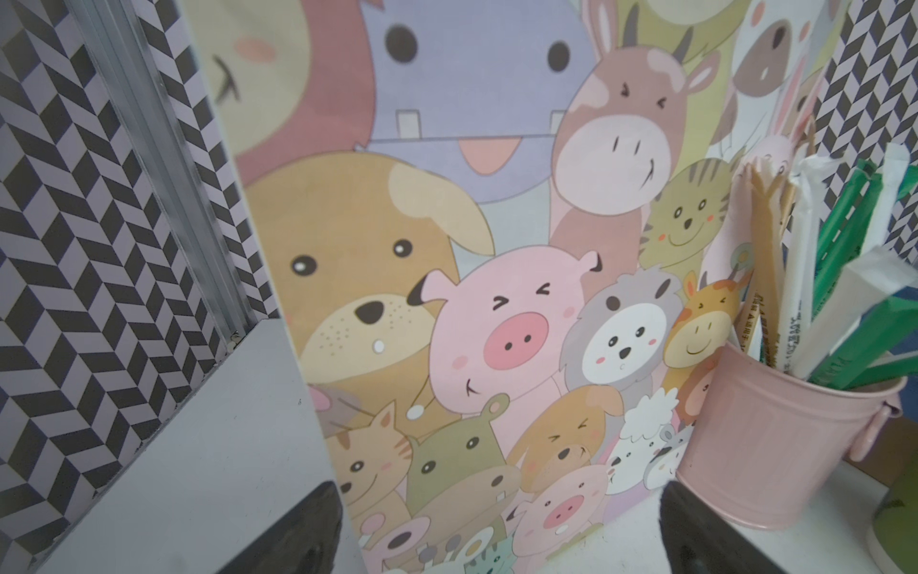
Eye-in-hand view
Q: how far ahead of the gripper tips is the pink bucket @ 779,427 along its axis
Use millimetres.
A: 71 mm
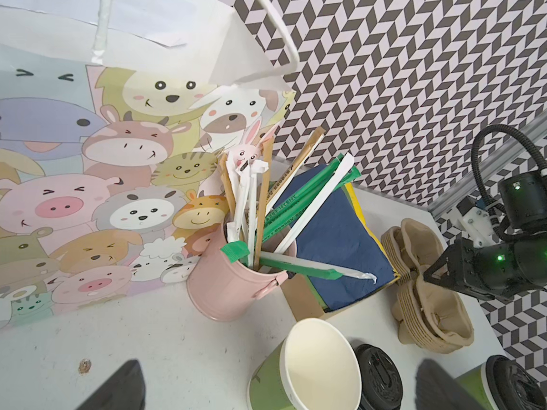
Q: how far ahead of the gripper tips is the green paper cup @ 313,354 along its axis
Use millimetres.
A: 168 mm
